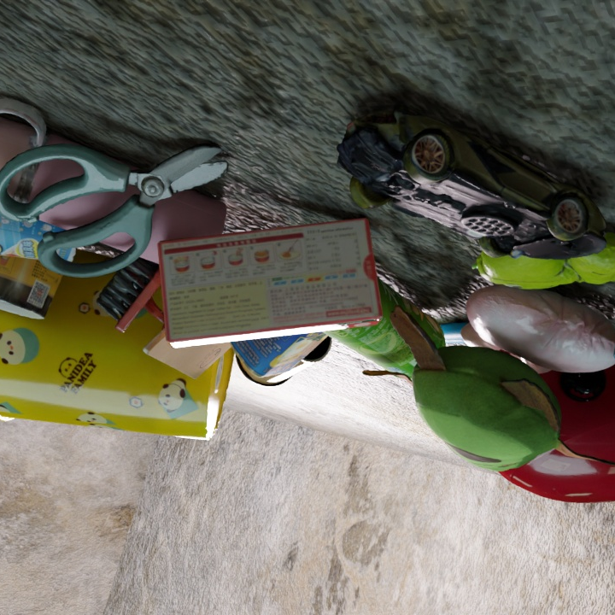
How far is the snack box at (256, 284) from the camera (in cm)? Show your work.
Endpoints: (162, 297), (375, 270)
Actual span ≈ 15.7 cm
Apparent span = √((375 − 162)² + (297 − 270)²) = 215 px
Focal length ≈ 780 px
Distance from the camera = focal length × actual span ÷ apparent span = 780 × 15.7 ÷ 215 = 57.0 cm
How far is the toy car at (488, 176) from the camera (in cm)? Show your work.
Endpoints: (338, 144), (606, 241)
Actual span ≈ 15.3 cm
Apparent span = √((606 − 338)² + (241 − 144)²) = 285 px
Distance from the camera = focal length × actual span ÷ apparent span = 780 × 15.3 ÷ 285 = 41.9 cm
